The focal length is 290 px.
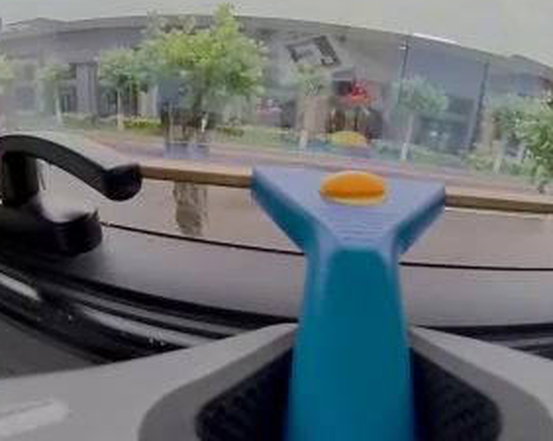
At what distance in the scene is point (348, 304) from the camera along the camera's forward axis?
78mm

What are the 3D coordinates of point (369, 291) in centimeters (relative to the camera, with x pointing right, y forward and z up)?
(2.5, 7.8, -2.0)

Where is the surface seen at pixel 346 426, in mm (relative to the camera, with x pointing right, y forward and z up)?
(15, 68, -54)

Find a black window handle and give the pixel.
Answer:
[46, 202]

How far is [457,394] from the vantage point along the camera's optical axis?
0.199ft

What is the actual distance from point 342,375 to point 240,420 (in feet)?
0.096

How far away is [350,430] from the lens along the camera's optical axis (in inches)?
2.67

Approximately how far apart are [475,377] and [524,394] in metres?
0.013

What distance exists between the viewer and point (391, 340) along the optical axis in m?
0.073

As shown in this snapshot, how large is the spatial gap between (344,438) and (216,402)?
3.3 centimetres

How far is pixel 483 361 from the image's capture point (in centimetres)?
6.0

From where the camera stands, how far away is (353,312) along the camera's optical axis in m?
0.077

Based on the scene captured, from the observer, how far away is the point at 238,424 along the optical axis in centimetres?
7.3

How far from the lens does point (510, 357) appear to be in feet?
0.192

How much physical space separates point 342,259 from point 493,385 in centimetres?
5.1
